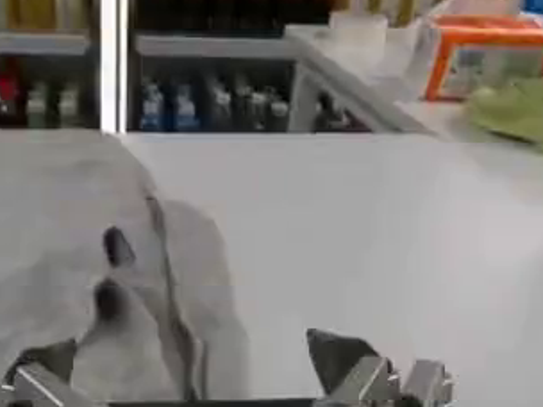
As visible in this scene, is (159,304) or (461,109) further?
(461,109)

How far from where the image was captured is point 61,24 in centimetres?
117.9

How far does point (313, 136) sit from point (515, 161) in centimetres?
19.8

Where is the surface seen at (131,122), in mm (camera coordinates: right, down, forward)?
(-297, -172, 1229)

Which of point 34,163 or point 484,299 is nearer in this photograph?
point 484,299

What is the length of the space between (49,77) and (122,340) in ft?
4.004

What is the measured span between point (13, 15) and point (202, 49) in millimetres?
394

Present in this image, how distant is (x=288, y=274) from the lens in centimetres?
38.2

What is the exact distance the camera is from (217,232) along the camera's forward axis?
1.353ft

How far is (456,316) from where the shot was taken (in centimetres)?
37.1

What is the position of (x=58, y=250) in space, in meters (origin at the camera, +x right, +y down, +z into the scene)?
(-0.135, 0.030, 0.358)

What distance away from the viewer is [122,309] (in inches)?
12.52

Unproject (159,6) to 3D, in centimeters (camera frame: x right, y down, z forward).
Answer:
(-23.6, -41.3, 123.3)

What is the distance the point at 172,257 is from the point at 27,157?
191 millimetres

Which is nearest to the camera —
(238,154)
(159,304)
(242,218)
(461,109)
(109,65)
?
(159,304)

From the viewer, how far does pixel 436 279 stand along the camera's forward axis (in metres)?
0.406

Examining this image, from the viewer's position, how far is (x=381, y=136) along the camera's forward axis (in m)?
0.641

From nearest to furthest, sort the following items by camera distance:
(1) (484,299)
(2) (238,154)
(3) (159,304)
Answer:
(3) (159,304) < (1) (484,299) < (2) (238,154)

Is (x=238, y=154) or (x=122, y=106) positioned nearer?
(x=238, y=154)

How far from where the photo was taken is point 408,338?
0.343 m

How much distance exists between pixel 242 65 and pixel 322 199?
1065 millimetres

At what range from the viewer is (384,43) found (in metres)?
1.049

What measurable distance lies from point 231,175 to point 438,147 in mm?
244
